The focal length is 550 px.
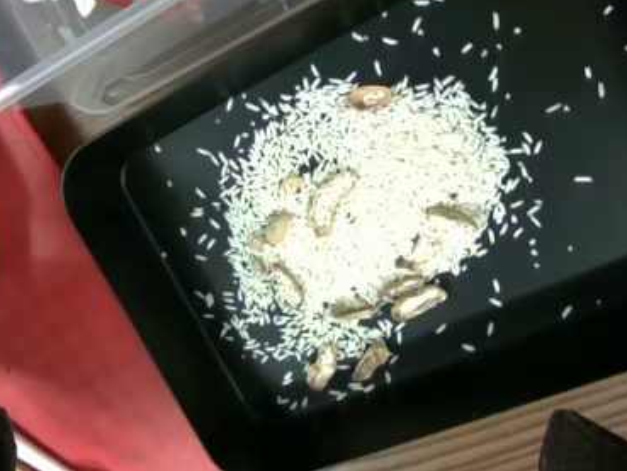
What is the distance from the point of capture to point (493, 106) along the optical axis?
24.8 cm

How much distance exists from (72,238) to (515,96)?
0.772 ft

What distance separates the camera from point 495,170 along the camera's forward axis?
0.833ft

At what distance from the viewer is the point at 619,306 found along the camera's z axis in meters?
0.264

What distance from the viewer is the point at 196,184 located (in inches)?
10.91

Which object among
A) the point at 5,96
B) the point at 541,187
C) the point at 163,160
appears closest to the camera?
the point at 5,96

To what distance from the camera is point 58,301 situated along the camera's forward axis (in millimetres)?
308

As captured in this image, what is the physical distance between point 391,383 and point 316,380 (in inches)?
1.53

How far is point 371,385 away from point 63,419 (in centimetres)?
19.1

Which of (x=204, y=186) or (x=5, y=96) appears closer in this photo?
(x=5, y=96)

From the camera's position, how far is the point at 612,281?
0.262 metres

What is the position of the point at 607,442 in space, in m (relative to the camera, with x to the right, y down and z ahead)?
(0.042, 0.029, 0.081)

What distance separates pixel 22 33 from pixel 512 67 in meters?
0.228

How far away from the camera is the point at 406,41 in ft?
0.805

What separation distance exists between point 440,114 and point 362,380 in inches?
5.47

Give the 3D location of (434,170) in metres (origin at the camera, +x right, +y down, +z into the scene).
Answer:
(0.054, -0.029, 0.253)

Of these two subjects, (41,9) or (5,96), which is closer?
(5,96)

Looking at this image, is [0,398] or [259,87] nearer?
[259,87]

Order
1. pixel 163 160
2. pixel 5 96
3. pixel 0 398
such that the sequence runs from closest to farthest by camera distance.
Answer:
pixel 5 96, pixel 163 160, pixel 0 398

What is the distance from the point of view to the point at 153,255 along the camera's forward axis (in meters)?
0.287

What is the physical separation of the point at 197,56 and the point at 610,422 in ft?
0.883

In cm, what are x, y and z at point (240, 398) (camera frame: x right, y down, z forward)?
(-4.1, 9.1, 30.6)

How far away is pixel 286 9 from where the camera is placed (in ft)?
0.815
